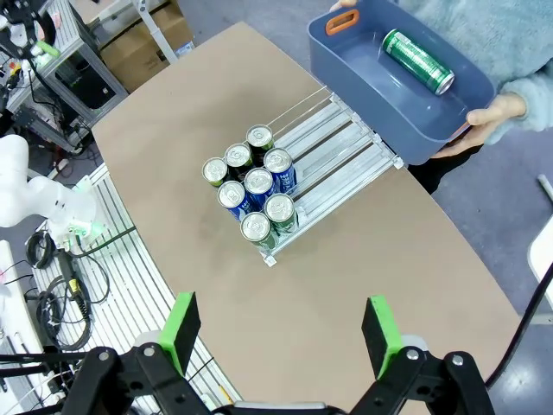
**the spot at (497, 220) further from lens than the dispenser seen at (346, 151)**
Yes

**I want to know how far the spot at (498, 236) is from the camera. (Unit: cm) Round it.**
Approximately 143 cm

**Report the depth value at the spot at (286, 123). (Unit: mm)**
Approximately 745 mm

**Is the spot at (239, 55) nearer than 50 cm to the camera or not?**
No

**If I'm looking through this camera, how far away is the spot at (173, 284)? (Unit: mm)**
Approximately 677 mm

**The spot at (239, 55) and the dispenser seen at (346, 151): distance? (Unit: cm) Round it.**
Approximately 44 cm

